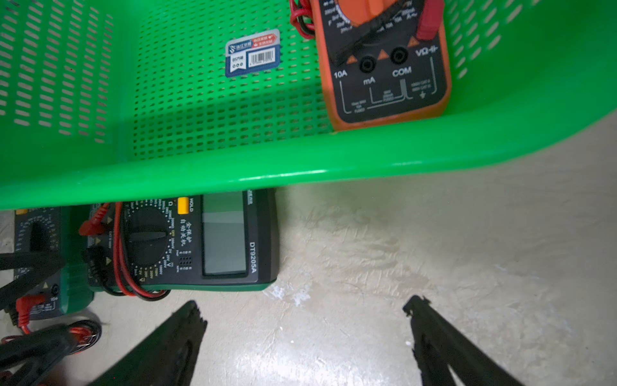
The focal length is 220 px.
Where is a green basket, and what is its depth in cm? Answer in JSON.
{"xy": [119, 95], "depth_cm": 23.2}
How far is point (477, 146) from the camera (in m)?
0.065
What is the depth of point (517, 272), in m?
0.138
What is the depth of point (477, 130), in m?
0.066
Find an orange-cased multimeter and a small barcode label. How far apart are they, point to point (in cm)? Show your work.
Orange-cased multimeter: pixel (384, 62), depth ≈ 13.5 cm
Small barcode label: pixel (260, 58), depth ≈ 19.7 cm
Gap across the image ≈ 9.8 cm
Depth gap = 19.7 - 13.5 = 6.2 cm
Straight-line distance = √(gap across the image² + depth gap²) = √(9.8² + 6.2²) = 11.6 cm
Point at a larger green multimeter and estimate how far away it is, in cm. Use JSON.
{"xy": [202, 242], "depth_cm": 17.1}
